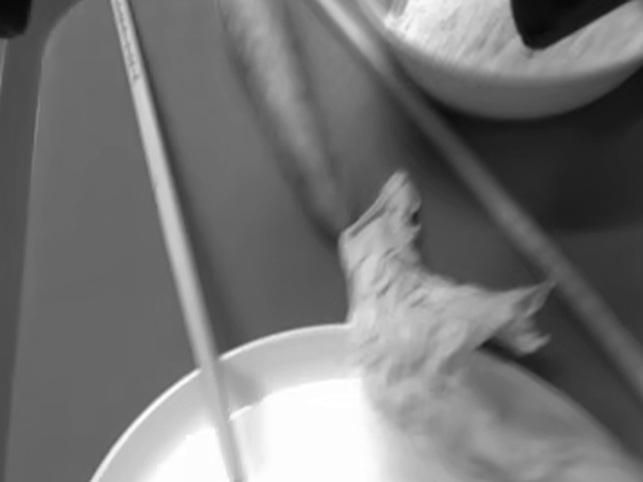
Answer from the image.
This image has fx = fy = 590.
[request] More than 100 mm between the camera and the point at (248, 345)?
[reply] yes
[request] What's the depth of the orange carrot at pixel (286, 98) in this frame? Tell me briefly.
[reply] The camera is 220 mm from the orange carrot at pixel (286, 98).
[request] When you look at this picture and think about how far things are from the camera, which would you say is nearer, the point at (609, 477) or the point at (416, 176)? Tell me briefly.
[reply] It's the point at (609, 477).
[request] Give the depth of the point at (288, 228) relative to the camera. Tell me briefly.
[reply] 224 mm from the camera.
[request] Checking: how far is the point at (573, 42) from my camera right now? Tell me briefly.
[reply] About 210 mm from the camera.
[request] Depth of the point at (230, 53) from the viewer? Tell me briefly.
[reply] Approximately 256 mm.
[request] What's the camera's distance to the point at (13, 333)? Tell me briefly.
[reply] I'd estimate 228 mm.
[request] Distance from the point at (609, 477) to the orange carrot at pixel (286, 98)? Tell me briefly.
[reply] I'd say 155 mm.
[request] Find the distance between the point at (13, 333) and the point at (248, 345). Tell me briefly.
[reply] Around 108 mm.
